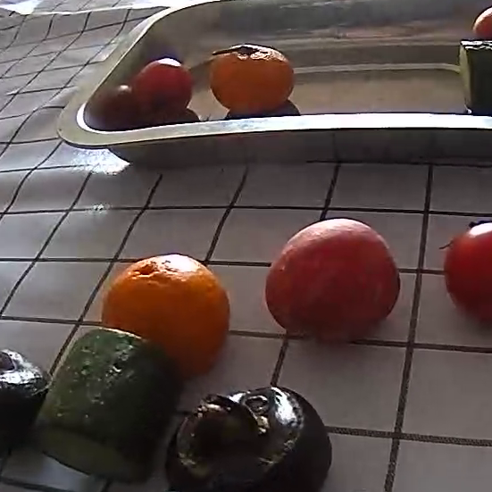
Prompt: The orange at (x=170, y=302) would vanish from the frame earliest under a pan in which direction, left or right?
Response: right

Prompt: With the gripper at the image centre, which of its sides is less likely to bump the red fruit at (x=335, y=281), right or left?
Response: left

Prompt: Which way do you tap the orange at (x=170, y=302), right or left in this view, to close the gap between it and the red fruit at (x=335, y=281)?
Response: right

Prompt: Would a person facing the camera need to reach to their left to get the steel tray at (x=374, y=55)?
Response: yes

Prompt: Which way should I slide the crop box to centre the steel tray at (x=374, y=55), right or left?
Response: right

